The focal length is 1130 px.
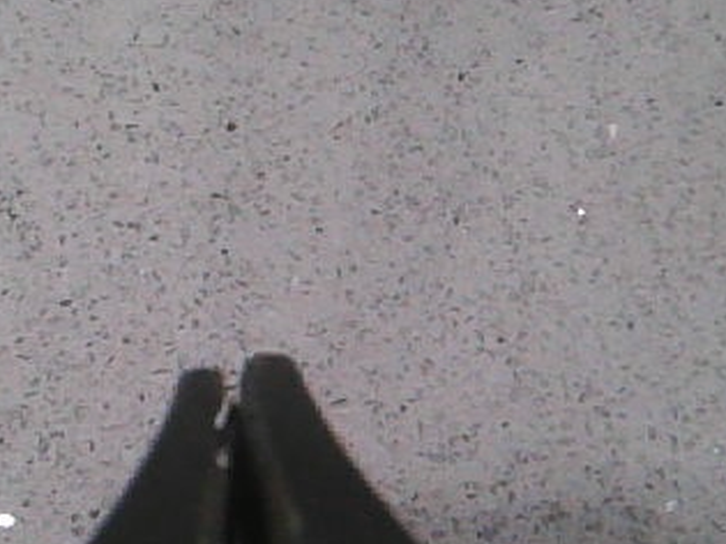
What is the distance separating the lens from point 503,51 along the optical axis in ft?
1.165

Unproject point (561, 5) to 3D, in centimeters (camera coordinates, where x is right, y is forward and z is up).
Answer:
(6.3, 36.7, 8.5)

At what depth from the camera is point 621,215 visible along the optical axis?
1.088ft

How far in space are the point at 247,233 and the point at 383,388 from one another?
0.184 ft

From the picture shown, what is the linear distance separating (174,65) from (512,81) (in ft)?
0.339

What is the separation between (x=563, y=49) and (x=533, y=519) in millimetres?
148

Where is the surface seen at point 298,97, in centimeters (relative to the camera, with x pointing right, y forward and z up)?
(-1.9, 33.7, 5.2)

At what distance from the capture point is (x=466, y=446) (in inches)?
11.56

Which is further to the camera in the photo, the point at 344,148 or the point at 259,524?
the point at 344,148

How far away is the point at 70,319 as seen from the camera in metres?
0.295

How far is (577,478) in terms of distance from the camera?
0.965 feet

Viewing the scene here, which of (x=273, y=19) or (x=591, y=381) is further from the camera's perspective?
(x=273, y=19)

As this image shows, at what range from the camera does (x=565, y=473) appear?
0.964 feet

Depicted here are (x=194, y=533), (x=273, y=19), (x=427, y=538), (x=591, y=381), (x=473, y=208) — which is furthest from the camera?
(x=273, y=19)

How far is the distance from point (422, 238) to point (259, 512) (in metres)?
0.234

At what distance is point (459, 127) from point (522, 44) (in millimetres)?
39

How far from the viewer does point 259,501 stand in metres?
0.089

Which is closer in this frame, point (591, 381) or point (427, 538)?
point (427, 538)

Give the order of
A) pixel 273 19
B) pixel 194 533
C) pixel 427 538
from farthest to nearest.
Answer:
pixel 273 19
pixel 427 538
pixel 194 533

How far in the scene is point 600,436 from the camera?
0.300m

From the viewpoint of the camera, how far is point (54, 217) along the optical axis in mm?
308

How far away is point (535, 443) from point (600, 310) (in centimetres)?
4.3

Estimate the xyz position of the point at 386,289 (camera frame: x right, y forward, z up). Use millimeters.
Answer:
(6, 311, -5)
